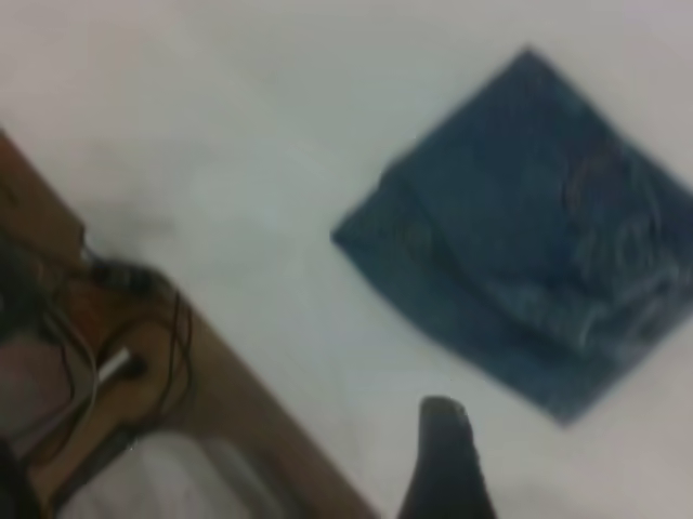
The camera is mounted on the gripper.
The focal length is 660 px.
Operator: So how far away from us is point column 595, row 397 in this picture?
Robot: 51.1 cm
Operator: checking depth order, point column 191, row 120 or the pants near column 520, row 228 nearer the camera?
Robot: The pants near column 520, row 228
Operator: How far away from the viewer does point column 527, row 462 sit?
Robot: 50.6 cm
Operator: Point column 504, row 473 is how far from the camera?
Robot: 9.6 cm
